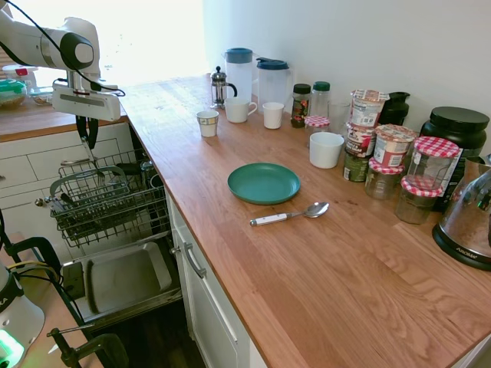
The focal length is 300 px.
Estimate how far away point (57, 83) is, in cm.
86.6
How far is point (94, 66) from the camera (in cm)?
82.1
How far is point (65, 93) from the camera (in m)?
0.855
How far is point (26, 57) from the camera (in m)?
0.715
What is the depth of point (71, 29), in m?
0.731
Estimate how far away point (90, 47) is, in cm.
76.8
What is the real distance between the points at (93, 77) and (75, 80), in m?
0.048
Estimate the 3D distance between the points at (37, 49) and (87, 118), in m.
0.216
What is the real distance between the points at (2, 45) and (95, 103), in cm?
22.8
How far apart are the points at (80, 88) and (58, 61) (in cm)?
10.9
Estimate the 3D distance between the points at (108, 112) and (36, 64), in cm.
19.1
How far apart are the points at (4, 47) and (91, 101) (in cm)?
21.4
